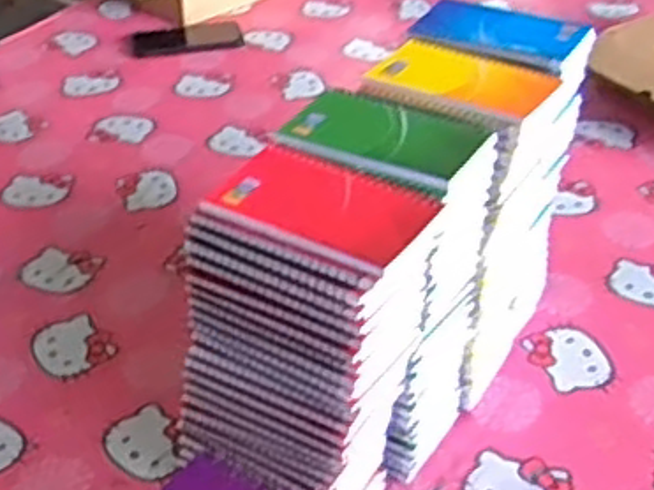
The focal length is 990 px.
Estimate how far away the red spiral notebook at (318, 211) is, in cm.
60.4
